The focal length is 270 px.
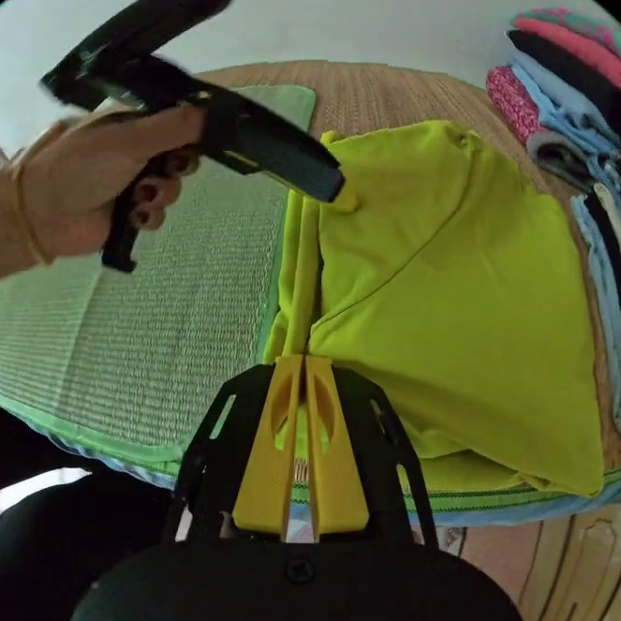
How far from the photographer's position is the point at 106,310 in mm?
187

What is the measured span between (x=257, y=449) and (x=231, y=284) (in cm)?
13.9

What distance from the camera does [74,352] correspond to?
0.558ft

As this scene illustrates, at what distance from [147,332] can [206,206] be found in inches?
5.30

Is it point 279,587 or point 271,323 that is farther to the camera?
point 271,323

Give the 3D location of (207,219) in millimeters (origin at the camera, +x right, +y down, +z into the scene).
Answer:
(-92, -86, 229)

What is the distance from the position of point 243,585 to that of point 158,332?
0.175m

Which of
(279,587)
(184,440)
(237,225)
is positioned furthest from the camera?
(237,225)

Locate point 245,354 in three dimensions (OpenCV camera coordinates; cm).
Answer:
(-4.0, 2.7, 16.0)

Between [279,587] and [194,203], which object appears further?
[194,203]

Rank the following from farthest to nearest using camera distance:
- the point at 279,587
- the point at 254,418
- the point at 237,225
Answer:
the point at 237,225
the point at 254,418
the point at 279,587

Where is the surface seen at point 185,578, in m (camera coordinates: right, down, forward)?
(-0.025, 0.051, 0.030)

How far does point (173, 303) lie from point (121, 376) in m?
0.066

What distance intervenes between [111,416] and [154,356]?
0.053 meters

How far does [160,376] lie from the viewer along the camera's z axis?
155 mm

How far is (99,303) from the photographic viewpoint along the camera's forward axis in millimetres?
192

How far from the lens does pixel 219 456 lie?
0.066 m

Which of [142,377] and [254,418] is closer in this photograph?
[254,418]

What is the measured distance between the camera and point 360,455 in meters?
0.069

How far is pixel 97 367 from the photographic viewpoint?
0.161 m

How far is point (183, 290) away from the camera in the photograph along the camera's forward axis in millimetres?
189

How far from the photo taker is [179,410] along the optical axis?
143mm

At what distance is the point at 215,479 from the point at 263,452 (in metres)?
0.016
